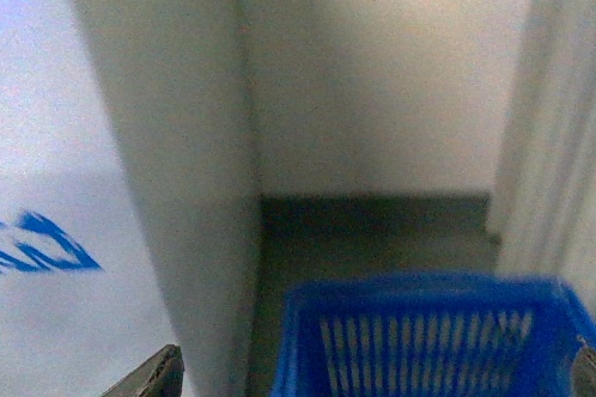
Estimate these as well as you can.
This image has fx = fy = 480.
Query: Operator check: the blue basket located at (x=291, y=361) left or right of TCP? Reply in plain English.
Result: To bring the tool in line with the blue basket located at (x=291, y=361), nudge it left.
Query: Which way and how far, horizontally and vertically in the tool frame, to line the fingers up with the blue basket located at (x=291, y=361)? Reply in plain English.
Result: The in-plane displacement from the gripper axis to the blue basket located at (x=291, y=361) amounts to 0.051 m to the left and 0.252 m down.
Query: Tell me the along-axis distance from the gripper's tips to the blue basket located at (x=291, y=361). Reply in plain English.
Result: In the gripper's forward direction, the gap from the tips to the blue basket located at (x=291, y=361) measures 0.278 m.
